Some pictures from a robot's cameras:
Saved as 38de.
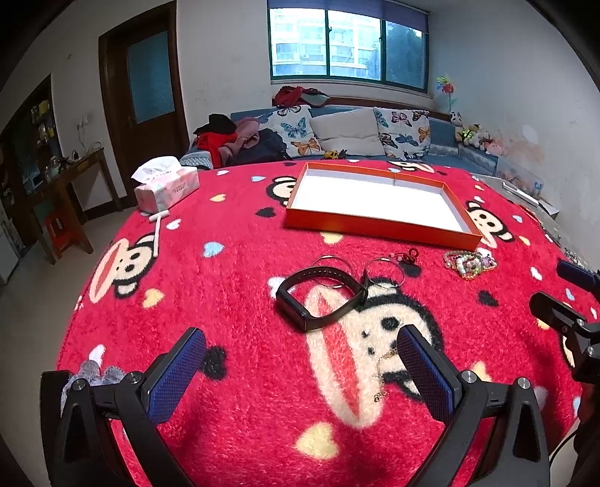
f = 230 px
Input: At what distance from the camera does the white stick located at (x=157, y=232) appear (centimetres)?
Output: Approx. 33.1 cm.
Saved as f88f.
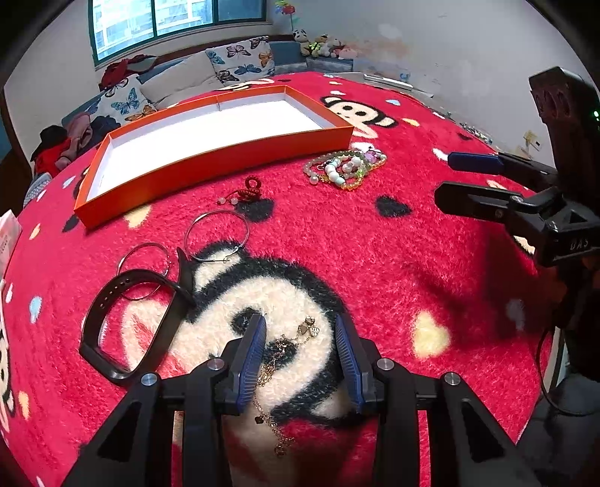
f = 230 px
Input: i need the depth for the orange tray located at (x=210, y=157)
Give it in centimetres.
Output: Approx. 17.8 cm.
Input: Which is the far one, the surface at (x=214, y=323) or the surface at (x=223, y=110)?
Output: The surface at (x=223, y=110).
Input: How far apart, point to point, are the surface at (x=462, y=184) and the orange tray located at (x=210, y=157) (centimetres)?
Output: Approx. 19.2 cm.
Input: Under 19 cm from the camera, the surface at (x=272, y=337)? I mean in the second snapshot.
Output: Yes.
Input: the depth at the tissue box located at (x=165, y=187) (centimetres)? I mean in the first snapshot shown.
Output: Approx. 37.0 cm.
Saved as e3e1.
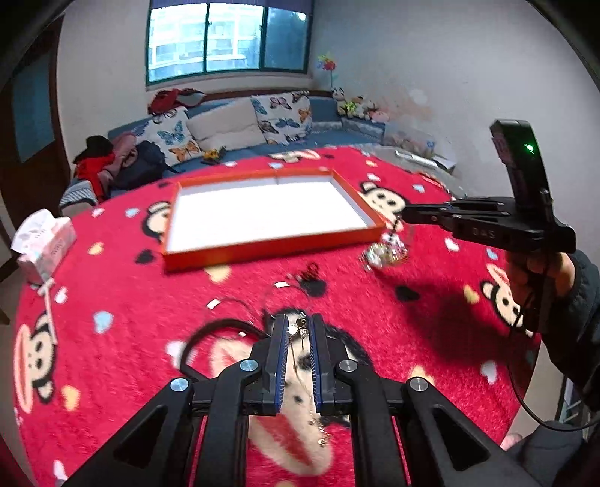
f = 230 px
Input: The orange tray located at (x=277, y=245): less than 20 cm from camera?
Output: No.
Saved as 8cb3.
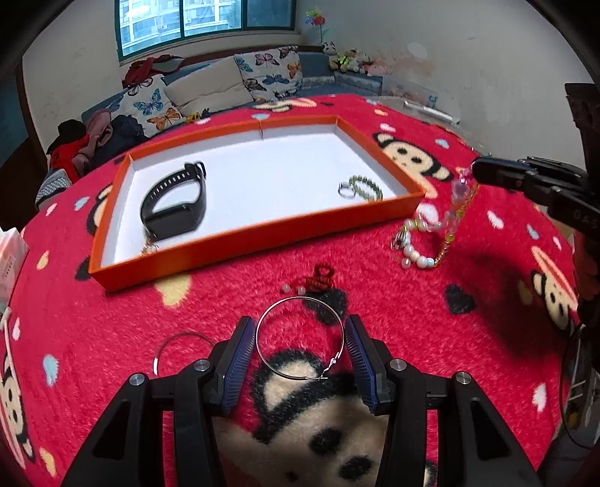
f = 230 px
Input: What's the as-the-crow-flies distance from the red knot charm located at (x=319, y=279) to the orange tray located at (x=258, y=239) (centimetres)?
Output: Approx. 5.2 cm.
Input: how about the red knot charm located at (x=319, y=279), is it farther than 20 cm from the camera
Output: No.
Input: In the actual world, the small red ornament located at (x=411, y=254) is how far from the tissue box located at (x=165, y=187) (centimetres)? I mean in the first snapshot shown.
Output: Approx. 43.2 cm.
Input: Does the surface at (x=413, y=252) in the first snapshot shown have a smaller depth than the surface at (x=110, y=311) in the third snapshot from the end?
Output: No.
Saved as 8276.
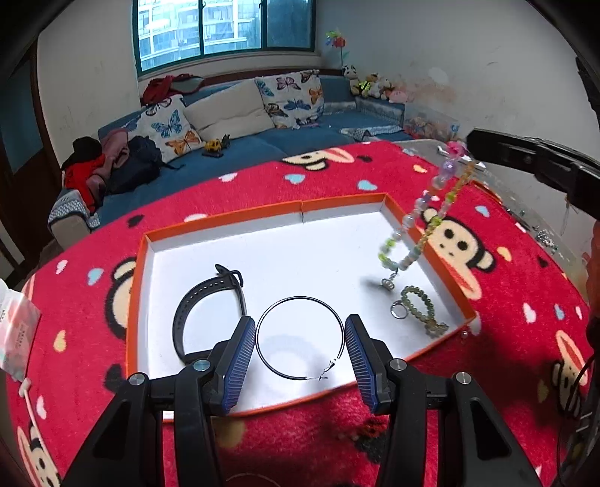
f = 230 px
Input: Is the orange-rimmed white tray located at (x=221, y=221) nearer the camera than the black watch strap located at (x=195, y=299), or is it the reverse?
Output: The black watch strap.
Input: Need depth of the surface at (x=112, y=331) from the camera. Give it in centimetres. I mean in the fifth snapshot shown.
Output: Approx. 17.3 cm.
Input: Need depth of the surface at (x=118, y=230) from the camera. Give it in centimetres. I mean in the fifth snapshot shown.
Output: Approx. 27.1 cm.
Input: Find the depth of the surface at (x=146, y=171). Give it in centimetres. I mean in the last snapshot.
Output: Approx. 95.1 cm.
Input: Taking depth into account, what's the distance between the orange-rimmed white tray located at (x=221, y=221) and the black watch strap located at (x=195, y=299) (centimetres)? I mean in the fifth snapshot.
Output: Approx. 9.2 cm.
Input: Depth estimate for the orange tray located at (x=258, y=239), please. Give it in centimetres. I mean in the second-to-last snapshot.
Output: Approx. 16.5 cm.
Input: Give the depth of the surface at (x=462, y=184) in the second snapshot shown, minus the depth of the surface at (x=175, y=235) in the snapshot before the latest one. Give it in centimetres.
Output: -8.0 cm.
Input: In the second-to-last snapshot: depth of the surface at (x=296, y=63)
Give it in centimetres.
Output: Approx. 144.8 cm.
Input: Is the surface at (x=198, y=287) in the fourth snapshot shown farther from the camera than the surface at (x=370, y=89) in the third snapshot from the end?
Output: No.
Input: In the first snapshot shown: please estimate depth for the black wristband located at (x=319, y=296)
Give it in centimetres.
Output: Approx. 23.7 cm.
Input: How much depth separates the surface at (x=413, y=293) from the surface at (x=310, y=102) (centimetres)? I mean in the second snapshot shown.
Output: Approx. 12.9 cm.
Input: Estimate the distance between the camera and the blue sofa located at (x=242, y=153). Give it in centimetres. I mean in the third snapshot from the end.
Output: Approx. 151.1 cm.
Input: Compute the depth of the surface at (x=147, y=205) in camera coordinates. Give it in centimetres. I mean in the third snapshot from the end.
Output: Approx. 36.1 cm.
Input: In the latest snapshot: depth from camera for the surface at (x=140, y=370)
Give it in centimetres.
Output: Approx. 13.9 cm.
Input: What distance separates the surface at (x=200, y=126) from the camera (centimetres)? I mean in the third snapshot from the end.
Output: Approx. 142.3 cm.
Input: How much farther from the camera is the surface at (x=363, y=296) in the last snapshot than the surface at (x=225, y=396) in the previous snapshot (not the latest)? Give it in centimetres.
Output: 14.9 cm.
